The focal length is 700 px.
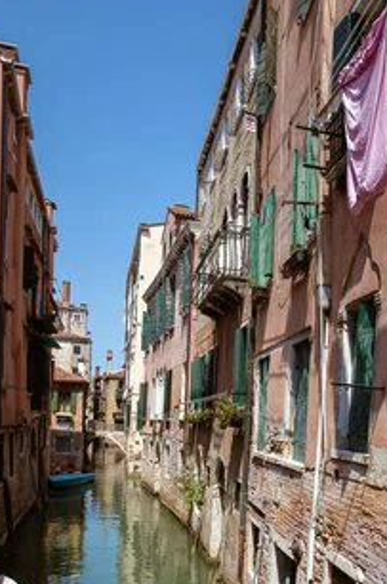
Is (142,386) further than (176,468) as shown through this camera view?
Yes

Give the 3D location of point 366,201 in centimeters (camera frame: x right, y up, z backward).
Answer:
(158, 82, -628)

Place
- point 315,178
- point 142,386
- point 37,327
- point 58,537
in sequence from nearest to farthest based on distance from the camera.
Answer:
point 315,178
point 58,537
point 37,327
point 142,386

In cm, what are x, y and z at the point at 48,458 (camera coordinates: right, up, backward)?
(-639, -744, -3185)

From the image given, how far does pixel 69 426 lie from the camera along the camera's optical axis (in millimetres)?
37341

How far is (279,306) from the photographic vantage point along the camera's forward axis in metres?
9.90

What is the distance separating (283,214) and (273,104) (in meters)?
2.36

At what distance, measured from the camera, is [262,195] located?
1198cm

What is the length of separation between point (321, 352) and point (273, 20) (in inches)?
252

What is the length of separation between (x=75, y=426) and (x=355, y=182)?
3332 centimetres

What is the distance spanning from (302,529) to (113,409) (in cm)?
5511

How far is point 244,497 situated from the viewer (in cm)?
1149

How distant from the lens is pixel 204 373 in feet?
55.2

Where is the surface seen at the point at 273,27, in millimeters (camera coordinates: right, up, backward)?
(1303, 4256, -11372)

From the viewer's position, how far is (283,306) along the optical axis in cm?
966

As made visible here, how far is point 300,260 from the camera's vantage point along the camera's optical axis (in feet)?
28.1

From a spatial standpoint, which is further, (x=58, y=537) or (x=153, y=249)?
(x=153, y=249)

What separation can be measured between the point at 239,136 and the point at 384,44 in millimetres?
8965

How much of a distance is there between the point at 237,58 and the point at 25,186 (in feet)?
28.2

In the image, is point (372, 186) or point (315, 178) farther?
point (315, 178)

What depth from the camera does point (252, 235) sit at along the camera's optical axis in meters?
11.3

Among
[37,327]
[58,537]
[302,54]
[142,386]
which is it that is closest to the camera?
[302,54]

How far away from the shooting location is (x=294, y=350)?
910 cm
